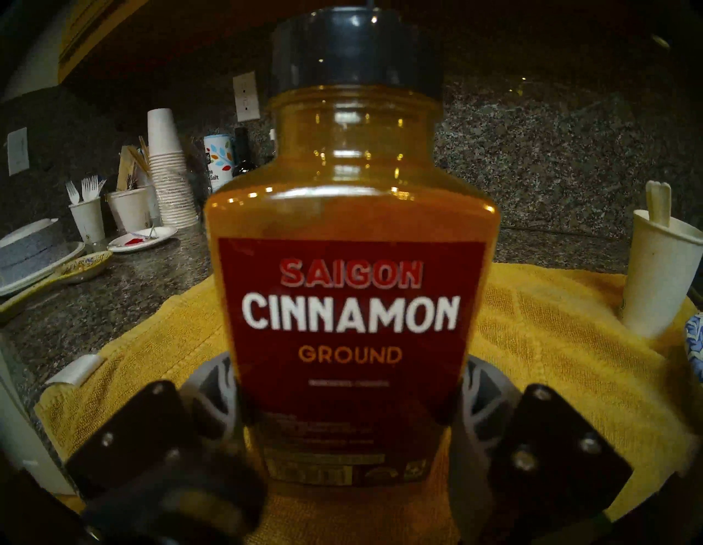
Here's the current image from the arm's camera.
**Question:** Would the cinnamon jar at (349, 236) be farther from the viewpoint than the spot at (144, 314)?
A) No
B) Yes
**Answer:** A) No

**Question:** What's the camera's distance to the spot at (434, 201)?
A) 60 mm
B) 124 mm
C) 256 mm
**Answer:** A) 60 mm

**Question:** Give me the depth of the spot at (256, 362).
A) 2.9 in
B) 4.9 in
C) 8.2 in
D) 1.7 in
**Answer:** A) 2.9 in

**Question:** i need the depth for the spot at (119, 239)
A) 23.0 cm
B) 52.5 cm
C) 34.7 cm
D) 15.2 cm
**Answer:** B) 52.5 cm

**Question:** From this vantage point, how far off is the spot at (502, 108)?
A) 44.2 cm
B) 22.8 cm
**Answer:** A) 44.2 cm

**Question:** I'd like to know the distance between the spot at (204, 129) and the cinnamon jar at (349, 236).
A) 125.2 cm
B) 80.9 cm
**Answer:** B) 80.9 cm

